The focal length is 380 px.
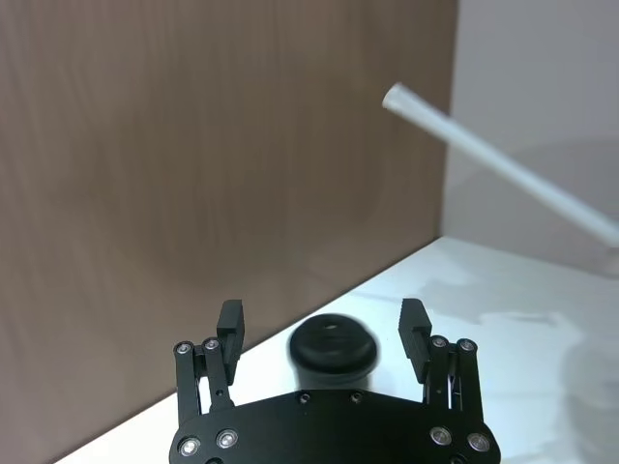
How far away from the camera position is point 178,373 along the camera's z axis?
0.15 metres

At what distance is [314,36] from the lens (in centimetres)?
47.3

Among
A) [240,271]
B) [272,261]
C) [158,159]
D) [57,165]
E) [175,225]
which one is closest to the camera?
[57,165]

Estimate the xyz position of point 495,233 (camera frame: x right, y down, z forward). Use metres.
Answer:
(0.393, -0.001, 0.795)

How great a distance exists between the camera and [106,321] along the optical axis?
37.5cm

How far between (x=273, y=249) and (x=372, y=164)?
0.770 feet

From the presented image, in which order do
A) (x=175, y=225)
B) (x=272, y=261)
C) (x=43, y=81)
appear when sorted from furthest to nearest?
(x=272, y=261) > (x=175, y=225) > (x=43, y=81)

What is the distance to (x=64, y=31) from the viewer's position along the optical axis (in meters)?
0.29

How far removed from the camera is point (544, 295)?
63.1cm

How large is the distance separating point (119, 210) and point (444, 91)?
63.4 centimetres

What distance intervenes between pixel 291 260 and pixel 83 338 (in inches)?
10.76

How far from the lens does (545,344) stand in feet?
1.68

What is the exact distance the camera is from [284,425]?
0.413 feet

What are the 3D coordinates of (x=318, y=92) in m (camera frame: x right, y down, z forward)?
(0.013, -0.187, 0.503)

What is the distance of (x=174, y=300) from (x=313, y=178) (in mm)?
246

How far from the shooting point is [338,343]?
362mm

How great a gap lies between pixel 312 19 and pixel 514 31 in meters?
0.40

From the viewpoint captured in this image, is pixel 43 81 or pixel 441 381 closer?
pixel 441 381

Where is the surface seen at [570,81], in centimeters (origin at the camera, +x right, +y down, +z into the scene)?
(42.9, -25.0, 61.7)

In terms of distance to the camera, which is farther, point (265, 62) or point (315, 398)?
point (265, 62)

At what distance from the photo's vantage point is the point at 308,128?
50.5 cm

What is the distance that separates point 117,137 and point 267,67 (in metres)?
0.19

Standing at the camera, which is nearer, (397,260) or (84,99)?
(84,99)
